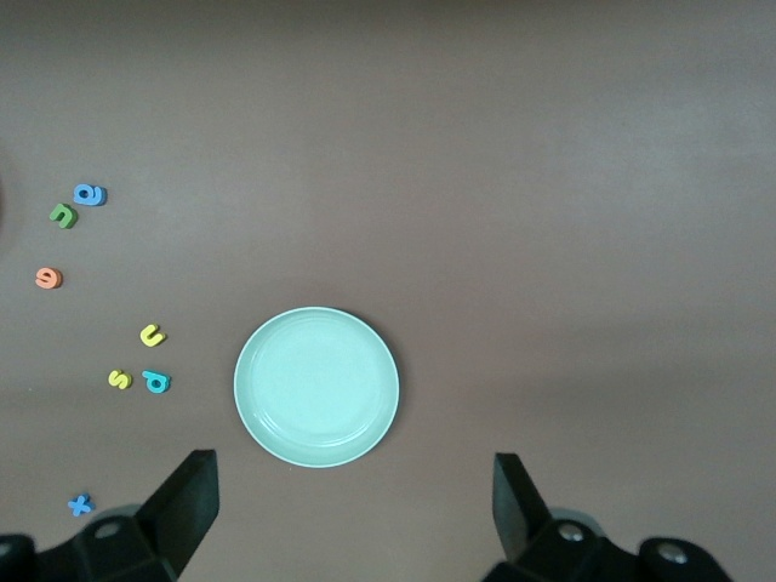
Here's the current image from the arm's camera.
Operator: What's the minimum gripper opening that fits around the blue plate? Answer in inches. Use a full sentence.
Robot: To fit around the blue plate, the fingers should spread 7.8 inches.
